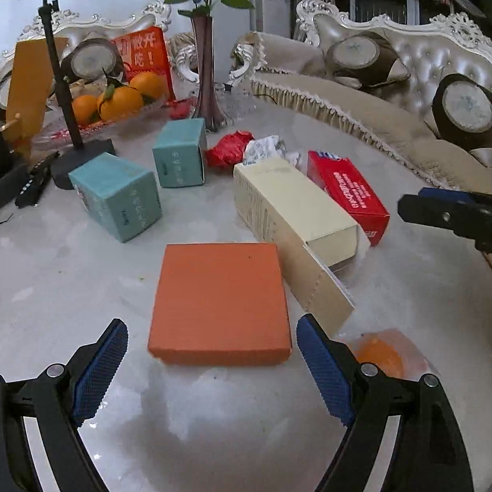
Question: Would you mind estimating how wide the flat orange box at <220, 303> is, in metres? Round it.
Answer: Just about 0.07m.

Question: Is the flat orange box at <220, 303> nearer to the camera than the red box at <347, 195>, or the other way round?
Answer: The flat orange box, it seems.

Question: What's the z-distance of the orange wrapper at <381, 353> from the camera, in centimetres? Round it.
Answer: 10cm.

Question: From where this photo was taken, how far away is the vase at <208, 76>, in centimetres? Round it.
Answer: About 30cm.

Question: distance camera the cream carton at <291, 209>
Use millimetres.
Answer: Approximately 143mm.

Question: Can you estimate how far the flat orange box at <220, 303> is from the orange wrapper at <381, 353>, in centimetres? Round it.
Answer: It's about 9cm.

